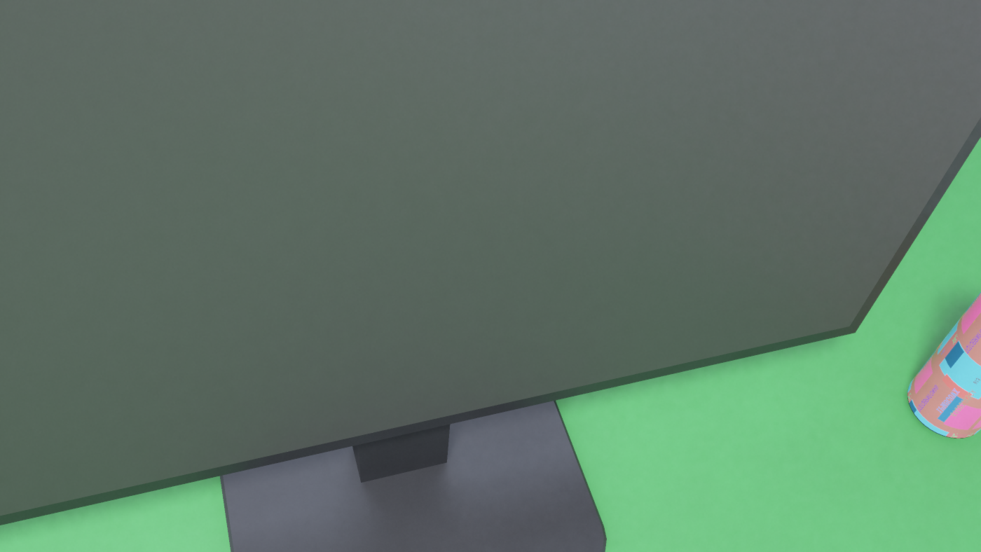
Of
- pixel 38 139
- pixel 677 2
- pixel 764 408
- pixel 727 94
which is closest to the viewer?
pixel 38 139

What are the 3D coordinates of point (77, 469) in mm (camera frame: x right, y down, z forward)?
(-204, 96, 486)

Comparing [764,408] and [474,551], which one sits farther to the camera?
[764,408]

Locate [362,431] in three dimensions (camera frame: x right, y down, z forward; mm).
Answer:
(-70, 85, 539)

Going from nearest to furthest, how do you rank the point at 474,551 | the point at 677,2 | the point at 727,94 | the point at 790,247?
the point at 677,2 < the point at 727,94 < the point at 790,247 < the point at 474,551

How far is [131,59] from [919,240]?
656 millimetres

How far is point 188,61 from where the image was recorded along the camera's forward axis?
1.044 feet

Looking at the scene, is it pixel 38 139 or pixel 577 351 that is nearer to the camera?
pixel 38 139

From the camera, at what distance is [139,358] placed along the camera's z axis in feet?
1.416

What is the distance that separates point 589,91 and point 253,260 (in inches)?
5.99

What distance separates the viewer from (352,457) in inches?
24.37

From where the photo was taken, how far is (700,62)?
38.8 cm

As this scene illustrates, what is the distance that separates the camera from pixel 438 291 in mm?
457

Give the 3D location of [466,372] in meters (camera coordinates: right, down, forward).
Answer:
(-0.013, 0.051, 0.522)

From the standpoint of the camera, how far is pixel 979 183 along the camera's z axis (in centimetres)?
82.7

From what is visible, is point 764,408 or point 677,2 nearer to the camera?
point 677,2

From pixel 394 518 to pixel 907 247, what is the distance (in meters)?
0.338

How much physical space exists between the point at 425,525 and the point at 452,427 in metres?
0.069

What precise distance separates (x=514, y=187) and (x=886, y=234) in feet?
0.787

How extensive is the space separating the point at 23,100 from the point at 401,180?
0.456ft

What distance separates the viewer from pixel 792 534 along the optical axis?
62.0 cm

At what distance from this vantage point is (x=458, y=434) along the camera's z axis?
0.634 meters

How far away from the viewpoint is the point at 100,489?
0.507 m
